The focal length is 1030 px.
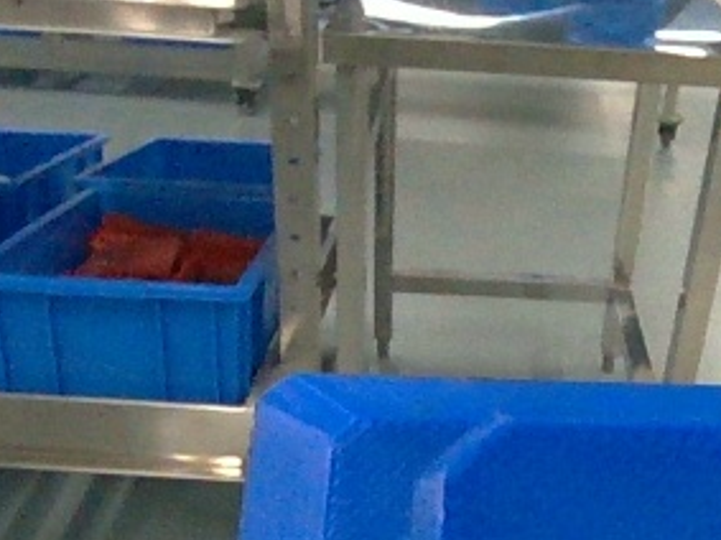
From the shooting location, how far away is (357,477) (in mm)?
66

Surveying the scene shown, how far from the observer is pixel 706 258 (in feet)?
4.43

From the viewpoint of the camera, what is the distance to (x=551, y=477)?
0.06 metres

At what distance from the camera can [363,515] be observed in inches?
2.56

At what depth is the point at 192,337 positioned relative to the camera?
129.6cm

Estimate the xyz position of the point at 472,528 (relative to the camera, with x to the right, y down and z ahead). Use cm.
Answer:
(0.7, 1.6, 6.2)

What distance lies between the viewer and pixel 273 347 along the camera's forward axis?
57.59 inches

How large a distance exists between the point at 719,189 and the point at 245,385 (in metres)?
0.66

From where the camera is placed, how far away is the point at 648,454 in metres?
0.06

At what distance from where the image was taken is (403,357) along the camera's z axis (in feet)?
7.13

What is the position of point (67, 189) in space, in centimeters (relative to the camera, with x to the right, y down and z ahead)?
(-53.5, -14.2, 198.5)

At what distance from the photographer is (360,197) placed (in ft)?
4.51

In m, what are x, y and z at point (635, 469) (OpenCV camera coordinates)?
(0.018, 0.013, 0.064)

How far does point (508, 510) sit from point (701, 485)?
1.3cm
